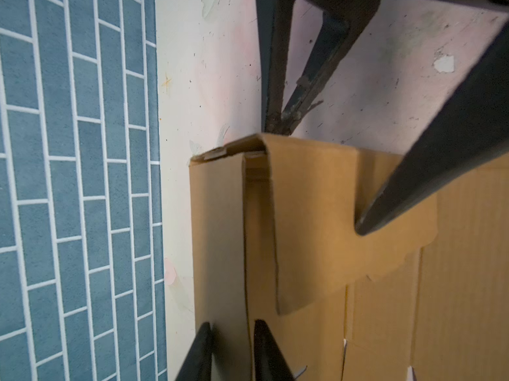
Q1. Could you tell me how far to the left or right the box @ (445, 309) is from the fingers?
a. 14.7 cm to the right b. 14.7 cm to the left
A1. a

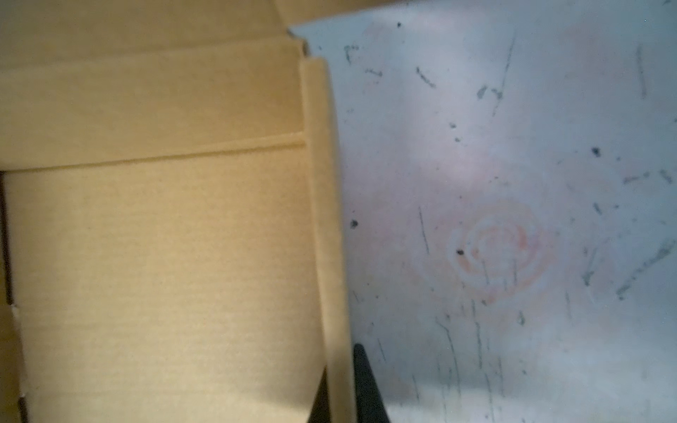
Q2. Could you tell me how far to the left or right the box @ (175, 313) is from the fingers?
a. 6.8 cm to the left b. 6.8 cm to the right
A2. a

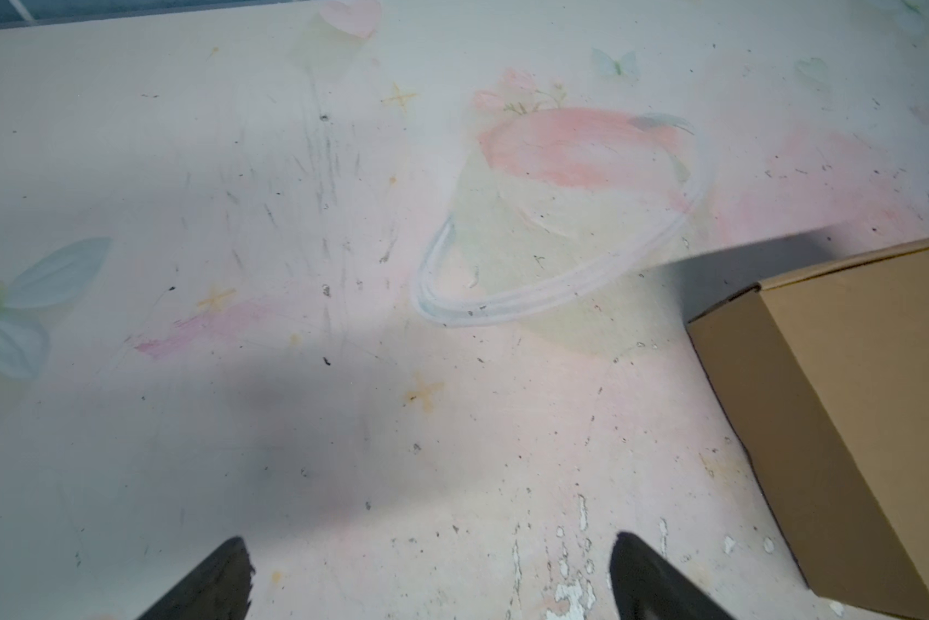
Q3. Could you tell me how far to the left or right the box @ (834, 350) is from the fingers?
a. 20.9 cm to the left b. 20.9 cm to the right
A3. b

